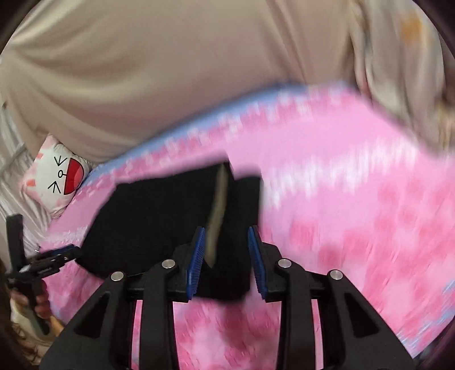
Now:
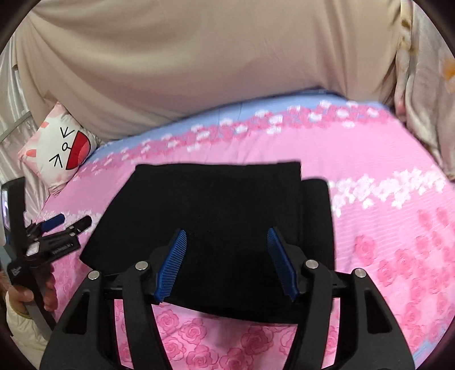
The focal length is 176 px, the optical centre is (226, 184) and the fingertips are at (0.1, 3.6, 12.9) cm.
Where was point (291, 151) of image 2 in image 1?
[249, 152]
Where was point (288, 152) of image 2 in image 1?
[246, 153]
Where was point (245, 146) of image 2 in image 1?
[205, 152]
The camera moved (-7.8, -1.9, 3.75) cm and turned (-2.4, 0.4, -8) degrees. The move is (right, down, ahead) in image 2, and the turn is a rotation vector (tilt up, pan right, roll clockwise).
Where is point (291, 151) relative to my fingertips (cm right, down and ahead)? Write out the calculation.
In image 1: (249, 152)
Lens distortion: too large to triangulate
Estimated depth ≈ 30.3 cm
Right of the camera ≈ 12.0 cm
Down from the camera ≈ -6.2 cm
From the fingertips = (right, down, depth) − fingertips = (12.0, -6.2, 30.3) − (0.1, 3.6, 12.9) = (11.9, -9.8, 17.4) cm
Between the fingers? no
